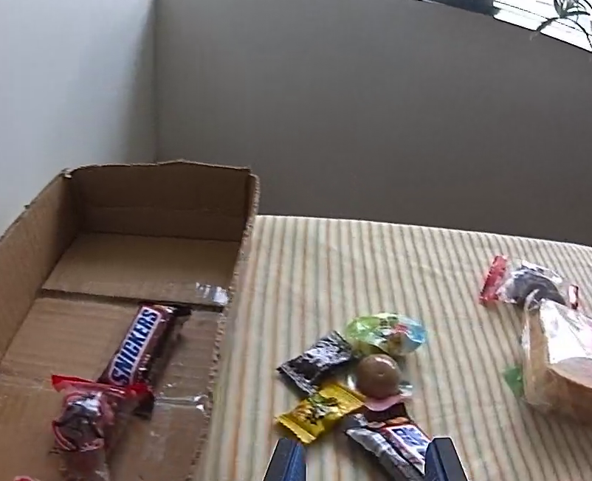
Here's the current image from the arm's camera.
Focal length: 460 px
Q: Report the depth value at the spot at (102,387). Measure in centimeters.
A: approximately 20.7 cm
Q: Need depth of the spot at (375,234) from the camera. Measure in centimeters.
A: approximately 38.9 cm
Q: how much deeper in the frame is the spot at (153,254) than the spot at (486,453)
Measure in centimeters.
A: approximately 12.5 cm
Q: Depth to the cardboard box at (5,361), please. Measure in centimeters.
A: approximately 25.0 cm
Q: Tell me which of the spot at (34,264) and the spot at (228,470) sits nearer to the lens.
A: the spot at (228,470)
